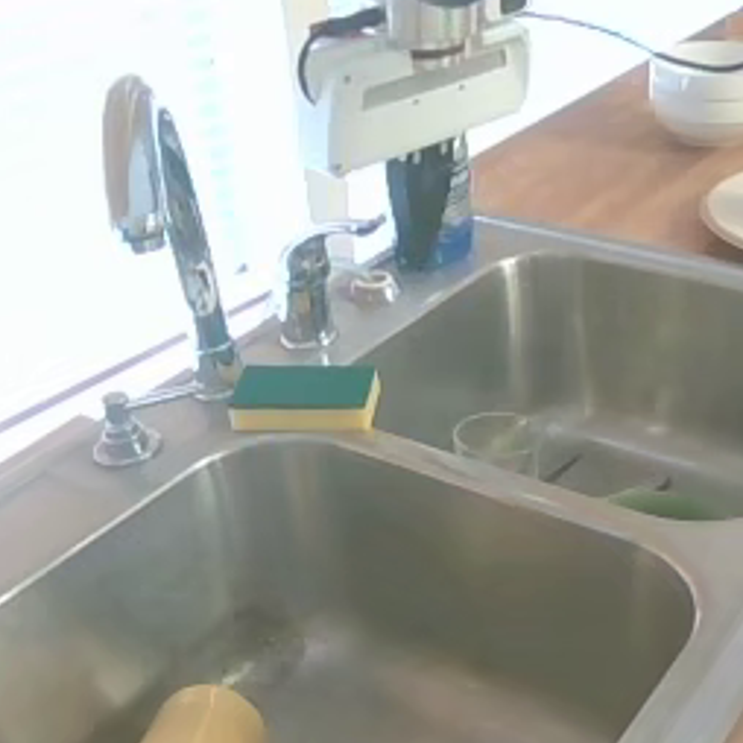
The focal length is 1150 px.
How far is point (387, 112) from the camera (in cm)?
76.5
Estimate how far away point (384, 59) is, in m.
0.74
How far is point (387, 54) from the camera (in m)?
0.74
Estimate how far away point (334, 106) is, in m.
0.73
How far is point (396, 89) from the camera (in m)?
0.77
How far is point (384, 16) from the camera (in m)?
0.74
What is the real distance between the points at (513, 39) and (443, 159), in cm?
9.8
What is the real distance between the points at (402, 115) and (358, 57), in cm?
5.9
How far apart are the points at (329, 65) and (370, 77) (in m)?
0.03
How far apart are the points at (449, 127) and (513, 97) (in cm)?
6.9
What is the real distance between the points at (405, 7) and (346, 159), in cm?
10.2
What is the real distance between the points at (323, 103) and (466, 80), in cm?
12.7
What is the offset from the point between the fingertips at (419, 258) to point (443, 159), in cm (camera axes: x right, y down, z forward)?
2.0, -6.5, -4.2
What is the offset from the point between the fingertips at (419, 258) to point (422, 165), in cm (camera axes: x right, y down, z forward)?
0.7, -5.7, -5.6
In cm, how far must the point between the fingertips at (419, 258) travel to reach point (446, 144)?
9.0
